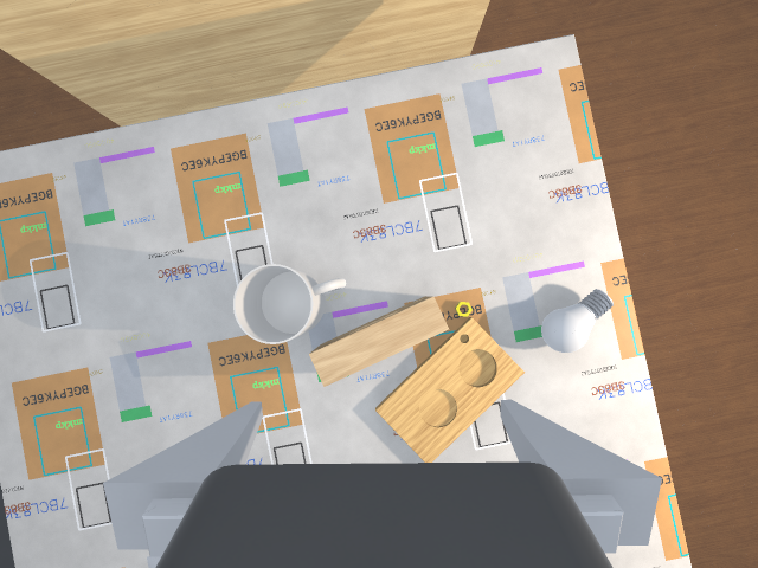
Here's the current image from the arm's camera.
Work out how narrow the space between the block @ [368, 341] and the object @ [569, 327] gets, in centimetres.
11 cm

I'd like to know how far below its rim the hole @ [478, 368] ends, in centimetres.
1 cm

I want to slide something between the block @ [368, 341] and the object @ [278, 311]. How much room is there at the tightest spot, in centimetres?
2 cm

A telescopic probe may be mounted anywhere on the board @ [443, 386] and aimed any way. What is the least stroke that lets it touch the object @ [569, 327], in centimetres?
4 cm

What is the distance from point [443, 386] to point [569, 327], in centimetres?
14 cm

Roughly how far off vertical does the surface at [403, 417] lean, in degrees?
90°

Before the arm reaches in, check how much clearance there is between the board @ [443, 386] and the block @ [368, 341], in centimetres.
2 cm

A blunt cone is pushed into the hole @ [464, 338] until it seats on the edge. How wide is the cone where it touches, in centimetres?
1 cm

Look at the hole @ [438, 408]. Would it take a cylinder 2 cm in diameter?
Yep

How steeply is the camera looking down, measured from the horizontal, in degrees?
88°

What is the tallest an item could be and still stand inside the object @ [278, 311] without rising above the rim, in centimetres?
9 cm

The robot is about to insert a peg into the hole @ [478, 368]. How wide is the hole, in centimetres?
4 cm

